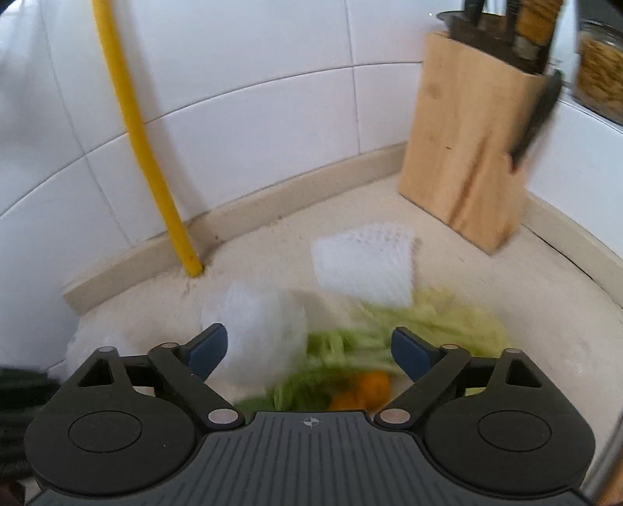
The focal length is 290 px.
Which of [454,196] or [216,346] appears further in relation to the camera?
[454,196]

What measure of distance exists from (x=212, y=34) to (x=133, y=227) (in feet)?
0.774

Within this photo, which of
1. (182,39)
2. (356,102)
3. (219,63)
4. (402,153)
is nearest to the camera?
(182,39)

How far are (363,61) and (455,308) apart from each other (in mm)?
315

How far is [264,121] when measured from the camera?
30.7 centimetres

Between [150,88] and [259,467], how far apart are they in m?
0.318

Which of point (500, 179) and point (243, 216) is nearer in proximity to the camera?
point (500, 179)

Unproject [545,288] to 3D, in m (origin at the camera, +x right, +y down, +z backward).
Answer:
(0.249, 0.027, -0.236)

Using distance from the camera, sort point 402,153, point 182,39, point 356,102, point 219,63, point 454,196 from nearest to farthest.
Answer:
point 182,39, point 219,63, point 454,196, point 356,102, point 402,153

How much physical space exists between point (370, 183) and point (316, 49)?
0.680ft

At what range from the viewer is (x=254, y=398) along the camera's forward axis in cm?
21.0

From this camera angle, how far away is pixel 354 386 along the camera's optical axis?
0.187 m

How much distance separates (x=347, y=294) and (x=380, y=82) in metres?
0.299

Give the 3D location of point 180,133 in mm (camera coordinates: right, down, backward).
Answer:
(-141, -139, -269)

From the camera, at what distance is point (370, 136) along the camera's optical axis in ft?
1.272

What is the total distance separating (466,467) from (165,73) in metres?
0.341

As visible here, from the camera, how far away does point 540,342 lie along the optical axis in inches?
7.79

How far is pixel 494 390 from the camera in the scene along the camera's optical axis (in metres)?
0.060

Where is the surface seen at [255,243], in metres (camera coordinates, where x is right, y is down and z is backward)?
(-0.068, -0.024, -0.349)

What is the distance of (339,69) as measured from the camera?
304 mm

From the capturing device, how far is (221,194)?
13.25 inches

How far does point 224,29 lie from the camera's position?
8.57 inches

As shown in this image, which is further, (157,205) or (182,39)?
(157,205)
